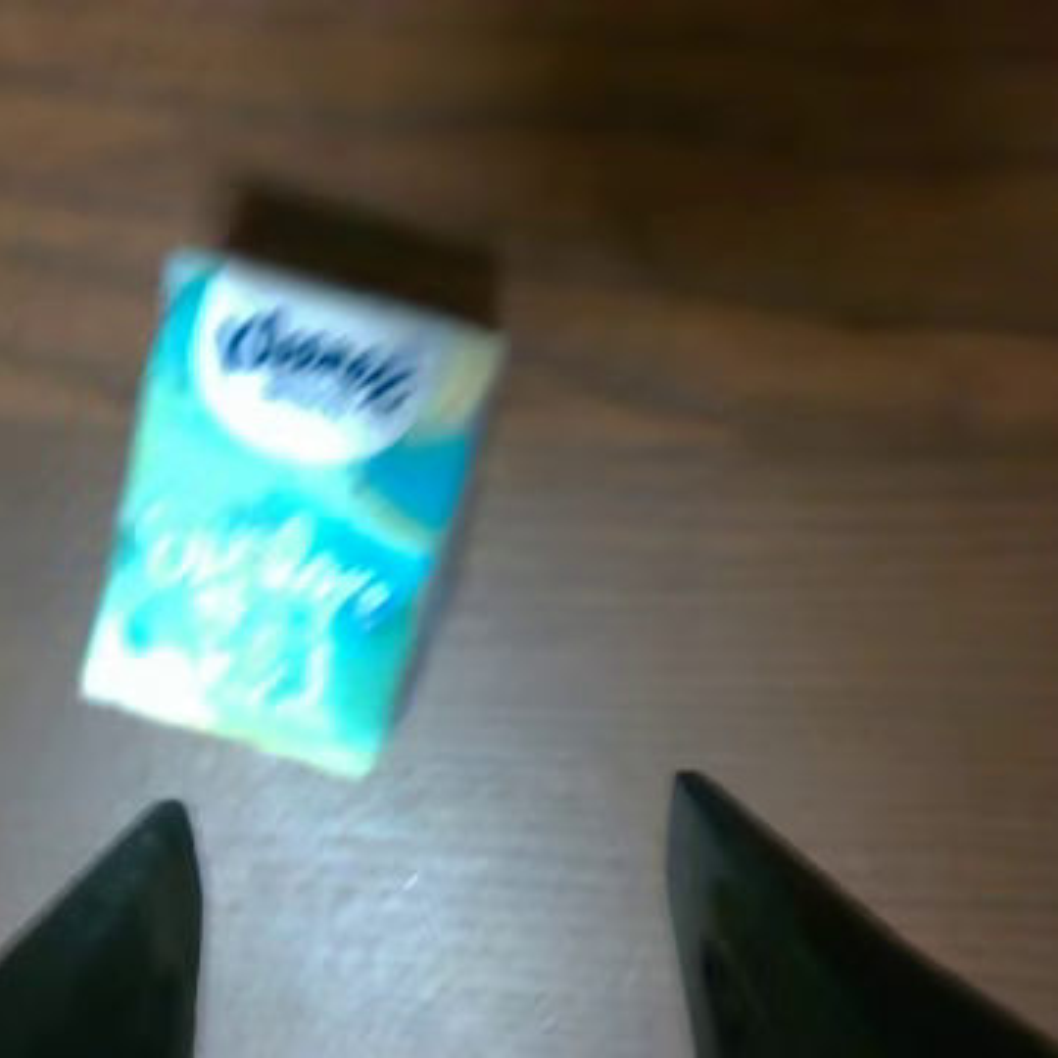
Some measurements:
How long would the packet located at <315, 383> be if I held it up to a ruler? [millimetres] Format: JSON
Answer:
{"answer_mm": 73}
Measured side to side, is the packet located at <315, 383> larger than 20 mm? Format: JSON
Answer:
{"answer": true}
